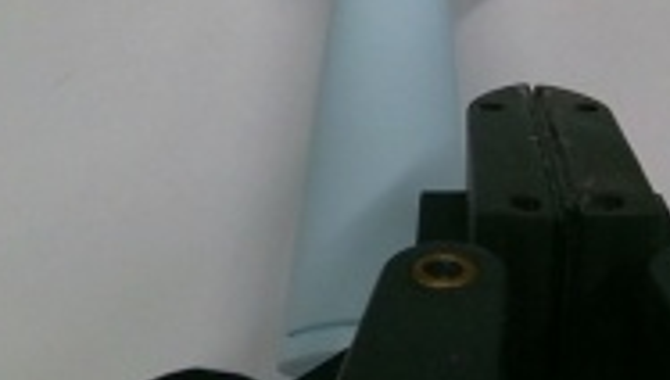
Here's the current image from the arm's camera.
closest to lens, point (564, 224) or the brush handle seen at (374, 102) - Point (564, 224).
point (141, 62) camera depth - 17.2 centimeters.
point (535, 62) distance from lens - 16.9 centimeters.
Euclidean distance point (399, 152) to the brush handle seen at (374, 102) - 1.1 centimeters.
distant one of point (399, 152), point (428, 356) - Point (399, 152).
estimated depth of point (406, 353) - 6.3 centimeters.
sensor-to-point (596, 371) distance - 7.8 centimeters.
